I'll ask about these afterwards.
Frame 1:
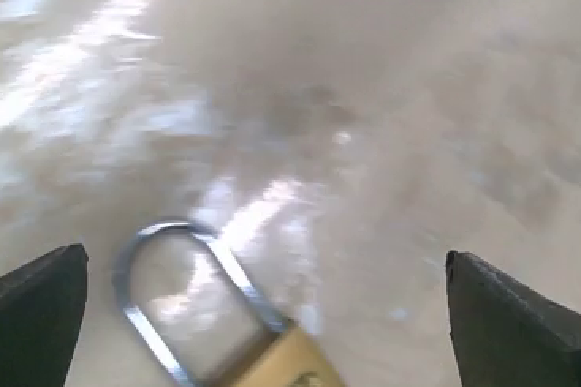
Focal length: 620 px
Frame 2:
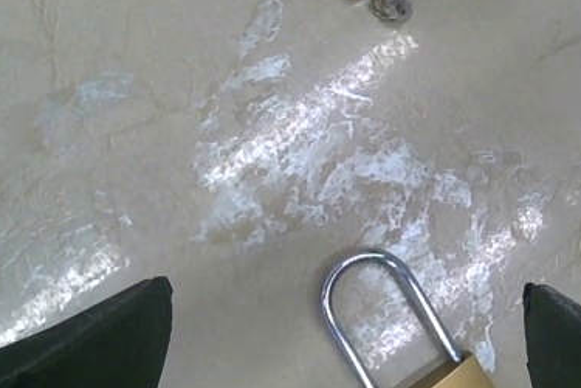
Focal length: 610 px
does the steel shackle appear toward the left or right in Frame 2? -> Right.
